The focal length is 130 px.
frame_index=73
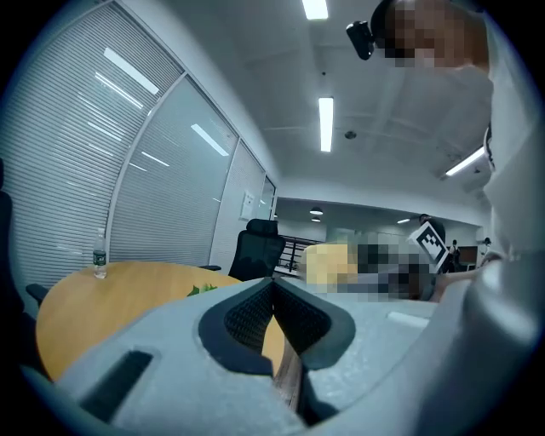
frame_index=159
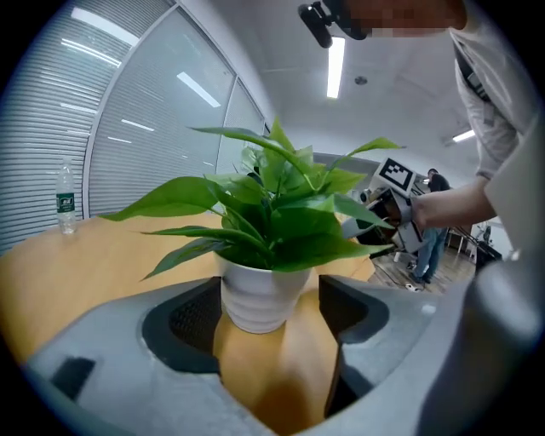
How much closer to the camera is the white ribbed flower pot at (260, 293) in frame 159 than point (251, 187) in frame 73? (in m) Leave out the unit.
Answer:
2.2
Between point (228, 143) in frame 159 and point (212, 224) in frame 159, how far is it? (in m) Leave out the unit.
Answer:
1.3
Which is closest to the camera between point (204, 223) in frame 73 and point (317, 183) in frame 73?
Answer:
point (204, 223) in frame 73
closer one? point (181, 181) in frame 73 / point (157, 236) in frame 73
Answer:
point (157, 236) in frame 73
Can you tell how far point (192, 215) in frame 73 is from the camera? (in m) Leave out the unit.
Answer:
1.2
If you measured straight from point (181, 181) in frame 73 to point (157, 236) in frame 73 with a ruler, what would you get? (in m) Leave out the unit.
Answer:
0.5
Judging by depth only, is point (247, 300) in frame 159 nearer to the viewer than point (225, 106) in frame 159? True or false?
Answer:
True.
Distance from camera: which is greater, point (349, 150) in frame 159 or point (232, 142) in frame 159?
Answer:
point (349, 150) in frame 159
